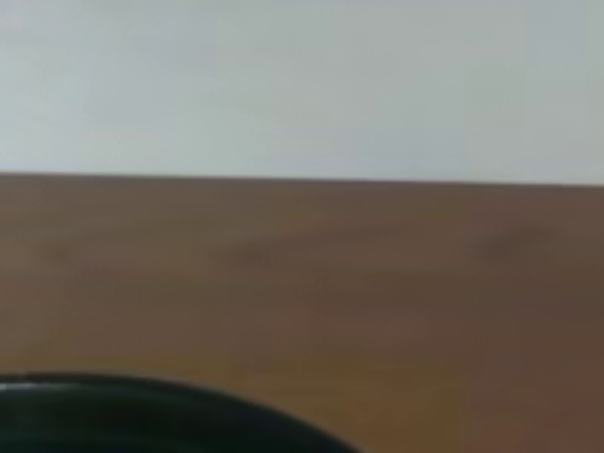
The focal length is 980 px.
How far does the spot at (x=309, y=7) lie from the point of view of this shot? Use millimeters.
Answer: 584 millimetres.
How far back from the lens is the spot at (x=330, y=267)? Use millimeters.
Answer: Looks like 522 millimetres.
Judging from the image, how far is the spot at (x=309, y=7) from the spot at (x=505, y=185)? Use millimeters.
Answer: About 159 millimetres apart.
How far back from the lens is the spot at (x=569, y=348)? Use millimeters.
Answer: Maybe 437 millimetres.
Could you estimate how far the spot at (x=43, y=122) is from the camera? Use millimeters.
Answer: I'd say 650 millimetres.
